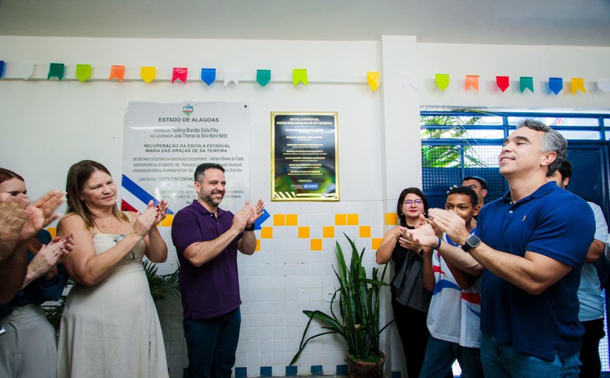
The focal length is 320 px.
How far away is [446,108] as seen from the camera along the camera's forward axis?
133 inches

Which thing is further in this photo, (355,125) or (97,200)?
(355,125)

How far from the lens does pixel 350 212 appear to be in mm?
3205

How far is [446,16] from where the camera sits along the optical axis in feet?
9.67

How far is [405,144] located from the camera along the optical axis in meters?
3.17

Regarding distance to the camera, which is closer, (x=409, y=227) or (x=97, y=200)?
(x=97, y=200)

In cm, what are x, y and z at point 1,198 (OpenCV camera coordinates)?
(-120, 4, 127)

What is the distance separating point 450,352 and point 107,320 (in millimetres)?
1991

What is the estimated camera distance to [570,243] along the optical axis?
1.27 metres

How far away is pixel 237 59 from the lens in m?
3.27

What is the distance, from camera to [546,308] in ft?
4.42

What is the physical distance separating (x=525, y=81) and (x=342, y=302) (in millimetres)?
2903

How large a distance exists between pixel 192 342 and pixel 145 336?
0.40 meters

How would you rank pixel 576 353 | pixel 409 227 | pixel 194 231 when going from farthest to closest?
pixel 409 227
pixel 194 231
pixel 576 353

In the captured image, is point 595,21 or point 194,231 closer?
point 194,231

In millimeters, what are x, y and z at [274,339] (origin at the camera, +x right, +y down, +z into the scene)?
(-294, 1435, 3072)

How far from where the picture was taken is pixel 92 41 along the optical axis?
3.21m

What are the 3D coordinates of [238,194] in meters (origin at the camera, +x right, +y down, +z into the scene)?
(-0.65, 0.05, 3.15)

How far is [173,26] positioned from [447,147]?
295cm

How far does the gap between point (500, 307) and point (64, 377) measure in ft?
7.18

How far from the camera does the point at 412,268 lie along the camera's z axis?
2330mm

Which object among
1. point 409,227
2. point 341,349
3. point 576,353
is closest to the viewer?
point 576,353

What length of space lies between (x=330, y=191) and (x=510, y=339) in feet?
6.59
